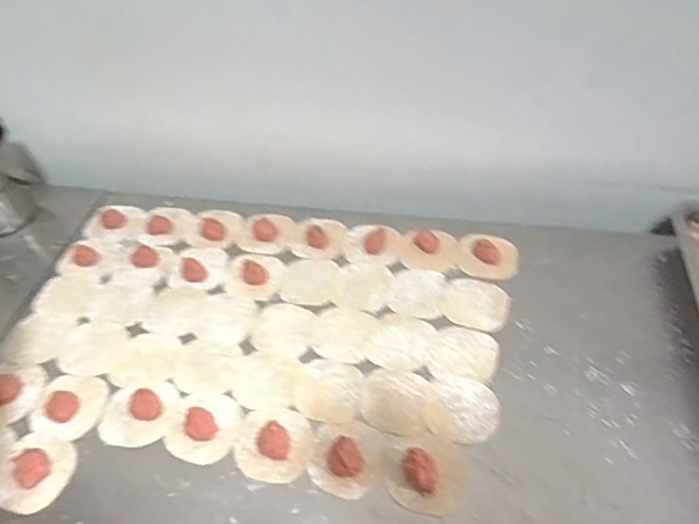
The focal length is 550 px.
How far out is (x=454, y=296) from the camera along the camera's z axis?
715mm

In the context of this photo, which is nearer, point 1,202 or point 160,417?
point 160,417

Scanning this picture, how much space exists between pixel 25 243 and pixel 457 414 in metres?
0.73

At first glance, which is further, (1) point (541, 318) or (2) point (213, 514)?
(1) point (541, 318)

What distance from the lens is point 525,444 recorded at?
22.60 inches

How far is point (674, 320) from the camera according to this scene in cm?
65.5

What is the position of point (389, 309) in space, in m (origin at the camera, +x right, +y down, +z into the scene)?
(0.052, 0.061, 0.710)

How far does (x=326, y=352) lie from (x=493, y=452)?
220 millimetres

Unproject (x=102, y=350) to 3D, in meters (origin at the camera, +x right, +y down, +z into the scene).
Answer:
(-0.305, 0.109, 0.683)

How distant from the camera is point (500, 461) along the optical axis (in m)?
0.56

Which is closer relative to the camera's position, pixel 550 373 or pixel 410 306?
pixel 550 373

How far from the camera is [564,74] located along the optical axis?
2.180 ft

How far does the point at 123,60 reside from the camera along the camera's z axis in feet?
2.74

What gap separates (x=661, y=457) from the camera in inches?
22.01

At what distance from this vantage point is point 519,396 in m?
0.61

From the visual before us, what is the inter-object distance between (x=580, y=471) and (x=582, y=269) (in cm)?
27.1

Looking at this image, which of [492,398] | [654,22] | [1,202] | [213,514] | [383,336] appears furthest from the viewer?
[1,202]

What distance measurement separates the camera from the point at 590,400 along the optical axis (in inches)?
23.98

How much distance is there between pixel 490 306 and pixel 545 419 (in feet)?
0.51

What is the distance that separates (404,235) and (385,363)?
9.22 inches

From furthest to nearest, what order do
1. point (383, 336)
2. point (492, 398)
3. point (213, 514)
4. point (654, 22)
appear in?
point (383, 336), point (492, 398), point (213, 514), point (654, 22)

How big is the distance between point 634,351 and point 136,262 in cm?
65.8

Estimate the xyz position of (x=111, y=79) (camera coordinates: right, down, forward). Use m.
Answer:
(-0.366, -0.280, 0.850)
